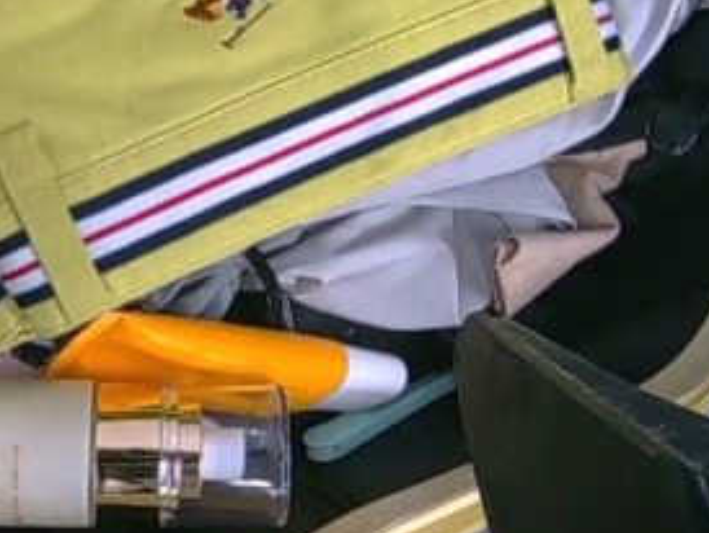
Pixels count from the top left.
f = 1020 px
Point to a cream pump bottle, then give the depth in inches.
(6,459), 11 inches
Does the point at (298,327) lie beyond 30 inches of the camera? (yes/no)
no
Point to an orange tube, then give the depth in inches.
(249,360), 12 inches
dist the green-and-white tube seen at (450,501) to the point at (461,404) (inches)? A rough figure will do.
not in the image
